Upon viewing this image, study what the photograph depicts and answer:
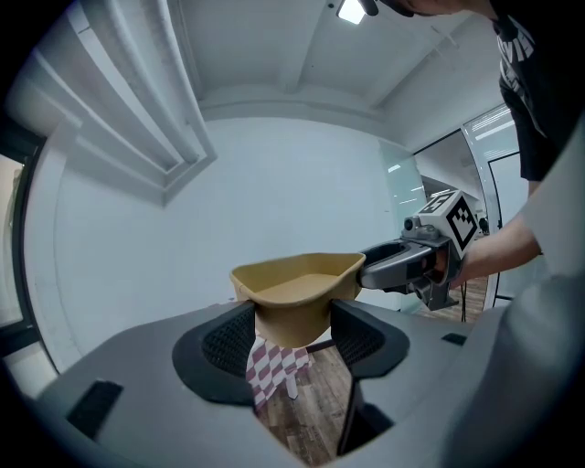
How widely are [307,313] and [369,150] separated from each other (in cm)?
209.0

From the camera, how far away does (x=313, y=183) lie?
4.296 ft

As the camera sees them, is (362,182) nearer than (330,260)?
No

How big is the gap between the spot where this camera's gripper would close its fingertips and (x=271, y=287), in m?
0.053

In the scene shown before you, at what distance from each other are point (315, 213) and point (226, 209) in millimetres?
814

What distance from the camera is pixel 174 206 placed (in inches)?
40.11

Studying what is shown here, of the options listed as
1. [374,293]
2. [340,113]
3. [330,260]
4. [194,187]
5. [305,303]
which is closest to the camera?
[305,303]

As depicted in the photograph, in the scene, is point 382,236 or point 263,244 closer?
point 263,244

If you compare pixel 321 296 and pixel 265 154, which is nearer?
pixel 321 296

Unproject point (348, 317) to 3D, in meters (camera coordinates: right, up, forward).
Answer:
(0.032, -0.050, 0.070)

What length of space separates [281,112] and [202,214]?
1.470 meters

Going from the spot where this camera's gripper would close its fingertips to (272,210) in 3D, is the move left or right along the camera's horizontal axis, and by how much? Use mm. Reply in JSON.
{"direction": "left", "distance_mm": 193}

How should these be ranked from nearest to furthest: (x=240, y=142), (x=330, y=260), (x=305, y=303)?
(x=305, y=303), (x=330, y=260), (x=240, y=142)

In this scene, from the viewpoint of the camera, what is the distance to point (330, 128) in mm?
1424

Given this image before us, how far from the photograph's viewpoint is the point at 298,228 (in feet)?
4.073

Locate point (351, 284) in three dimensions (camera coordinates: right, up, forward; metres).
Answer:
(0.054, -0.049, 0.119)

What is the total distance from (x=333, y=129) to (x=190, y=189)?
1721mm

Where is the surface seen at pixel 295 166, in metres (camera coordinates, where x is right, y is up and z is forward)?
(0.020, 0.654, 1.283)

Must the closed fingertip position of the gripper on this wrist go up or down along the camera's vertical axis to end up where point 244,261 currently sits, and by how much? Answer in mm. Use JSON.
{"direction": "down", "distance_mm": 194}

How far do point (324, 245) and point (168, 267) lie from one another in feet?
4.804

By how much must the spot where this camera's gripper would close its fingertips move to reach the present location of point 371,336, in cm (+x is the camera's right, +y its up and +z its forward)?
(2.9, 0.4, -5.9)

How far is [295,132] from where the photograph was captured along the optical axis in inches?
51.91

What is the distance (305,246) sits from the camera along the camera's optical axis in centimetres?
124.1

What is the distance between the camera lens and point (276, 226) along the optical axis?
47.26 inches

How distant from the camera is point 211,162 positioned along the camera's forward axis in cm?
111.6

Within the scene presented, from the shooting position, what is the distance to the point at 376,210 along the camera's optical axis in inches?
56.95

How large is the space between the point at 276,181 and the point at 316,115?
1208 millimetres
